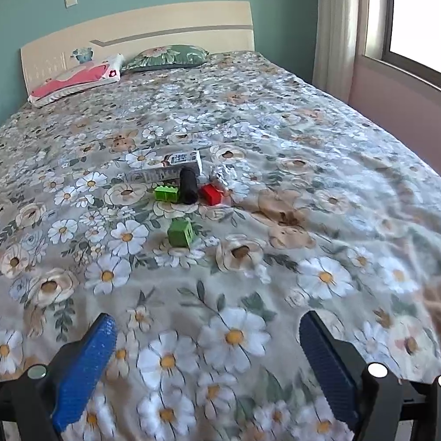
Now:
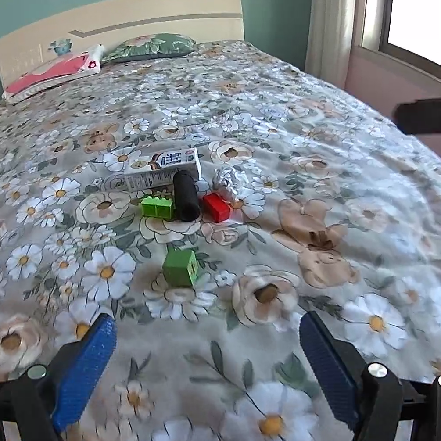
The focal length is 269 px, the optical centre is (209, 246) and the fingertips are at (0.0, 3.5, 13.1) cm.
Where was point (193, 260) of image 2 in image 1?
[189, 228]
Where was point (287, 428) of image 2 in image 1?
[245, 339]
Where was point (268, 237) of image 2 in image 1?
[248, 215]
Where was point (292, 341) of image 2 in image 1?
[256, 283]
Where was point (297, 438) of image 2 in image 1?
[252, 348]
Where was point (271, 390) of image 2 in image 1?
[236, 313]
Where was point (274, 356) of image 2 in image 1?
[241, 292]
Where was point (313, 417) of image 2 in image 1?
[266, 335]
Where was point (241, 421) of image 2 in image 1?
[212, 332]
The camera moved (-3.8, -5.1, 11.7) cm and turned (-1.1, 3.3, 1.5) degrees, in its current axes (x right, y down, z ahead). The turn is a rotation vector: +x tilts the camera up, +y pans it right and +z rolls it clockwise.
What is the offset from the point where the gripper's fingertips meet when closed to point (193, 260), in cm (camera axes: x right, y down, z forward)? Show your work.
Match in image 1: (189, 228)
Lens distortion: small
Corrected for the turn = (189, 228) rotated by (1.1, -3.3, -1.5) degrees = (173, 223)
Shift in y = 223 - 260 = -37 px
Pixels from centre = 223 - 246 = -23 px
Depth = (focal length × move down - pixels from centre × move ahead) / shift = (269 × (-5.1) - (-23) × 11.7) / (-37) = (-1371.9 - (-269.1)) / (-37) = -1102.8 / (-37) = 29.8 cm
Right of the camera = (x - centre x) × depth / focal length = (193 - 209) × 29.8 / 269 = -1.8 cm
Down from the camera = (y - centre y) × depth / focal length = (260 - 246) × 29.8 / 269 = 1.6 cm
From the fingertips = (right, down, depth) - fingertips = (-1.8, 1.6, 29.8) - (0.0, 3.5, 13.1) = (-1.8, -1.9, 16.7) cm
Between the fingers? no
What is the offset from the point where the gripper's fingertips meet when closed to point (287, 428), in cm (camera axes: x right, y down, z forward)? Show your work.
Match in image 1: (245, 339)
Lens distortion: too large to triangulate
Depth ≈ 18.0 cm
Right of the camera ≈ 6.5 cm
Down from the camera ≈ 15.2 cm
From the fingertips = (right, down, depth) - fingertips = (6.5, 15.2, 18.0) - (0.0, 3.5, 13.1) = (6.5, 11.7, 4.9) cm
Between the fingers? no
